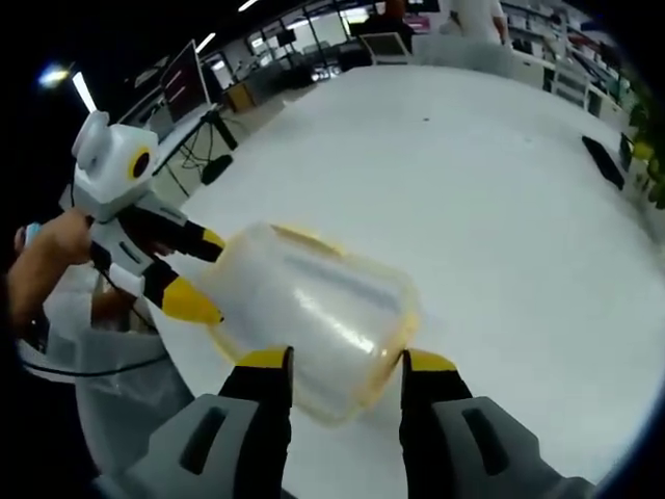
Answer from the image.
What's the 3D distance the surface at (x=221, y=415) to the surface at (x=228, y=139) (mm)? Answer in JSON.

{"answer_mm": 900}

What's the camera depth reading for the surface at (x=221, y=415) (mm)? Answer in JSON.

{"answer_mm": 46}

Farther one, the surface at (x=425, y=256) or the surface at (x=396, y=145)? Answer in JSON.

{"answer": "surface at (x=396, y=145)"}

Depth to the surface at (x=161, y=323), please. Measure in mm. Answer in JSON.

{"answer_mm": 273}

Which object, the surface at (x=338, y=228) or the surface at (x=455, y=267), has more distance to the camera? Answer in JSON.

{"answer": "surface at (x=338, y=228)"}

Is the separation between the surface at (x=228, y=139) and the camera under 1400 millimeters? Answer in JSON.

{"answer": true}

